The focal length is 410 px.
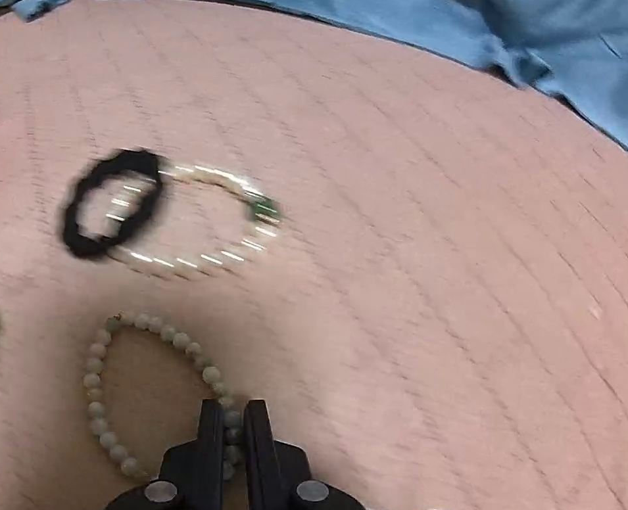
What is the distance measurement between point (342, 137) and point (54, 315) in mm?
174

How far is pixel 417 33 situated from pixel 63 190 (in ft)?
1.143

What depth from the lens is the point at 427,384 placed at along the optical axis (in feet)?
0.466

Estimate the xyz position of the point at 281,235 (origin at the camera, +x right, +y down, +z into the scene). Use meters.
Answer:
(-0.014, -0.008, 0.172)

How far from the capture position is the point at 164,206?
0.563 feet

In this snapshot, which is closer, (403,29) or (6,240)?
(6,240)

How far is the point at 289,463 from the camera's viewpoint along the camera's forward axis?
0.082 meters

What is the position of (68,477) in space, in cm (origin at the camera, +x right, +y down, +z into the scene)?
(-7.5, 7.0, 9.5)

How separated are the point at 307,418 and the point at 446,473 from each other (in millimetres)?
55

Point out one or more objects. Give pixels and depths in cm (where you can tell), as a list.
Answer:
- pearl bracelet (220, 222)
- pink bed (433, 261): 17.9 cm
- pale green bead bracelet (104, 353)
- black band (112, 210)

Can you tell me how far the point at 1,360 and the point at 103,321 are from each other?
0.147 feet

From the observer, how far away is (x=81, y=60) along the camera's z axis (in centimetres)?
25.5

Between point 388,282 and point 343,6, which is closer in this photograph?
point 388,282

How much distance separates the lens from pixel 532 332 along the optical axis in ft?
0.547

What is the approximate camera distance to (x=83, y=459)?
0.330 feet

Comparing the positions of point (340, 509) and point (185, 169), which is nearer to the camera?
point (340, 509)

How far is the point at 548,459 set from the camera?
0.130 m

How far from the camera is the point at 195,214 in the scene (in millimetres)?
172
